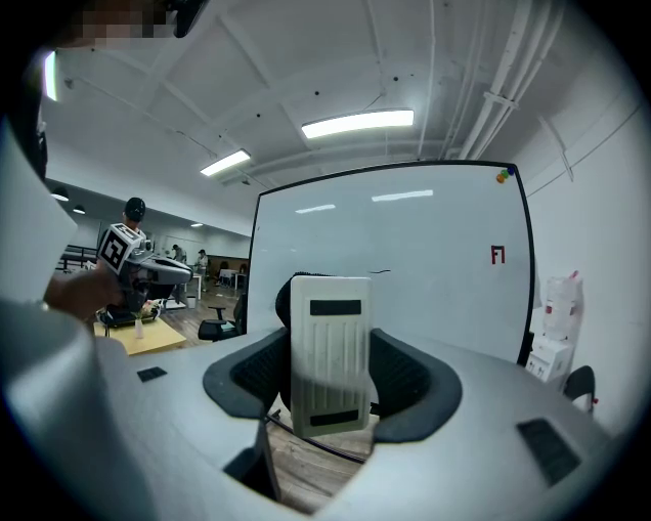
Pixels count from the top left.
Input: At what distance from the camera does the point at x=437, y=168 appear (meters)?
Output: 0.429 m.
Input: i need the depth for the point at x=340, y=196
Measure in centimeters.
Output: 59.7 cm.
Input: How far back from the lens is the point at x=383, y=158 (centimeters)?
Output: 263.2 cm.
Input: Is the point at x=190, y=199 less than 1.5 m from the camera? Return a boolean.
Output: False
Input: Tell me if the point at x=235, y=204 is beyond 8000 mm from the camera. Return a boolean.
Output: False
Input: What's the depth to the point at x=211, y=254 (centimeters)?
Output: 507.6 cm.
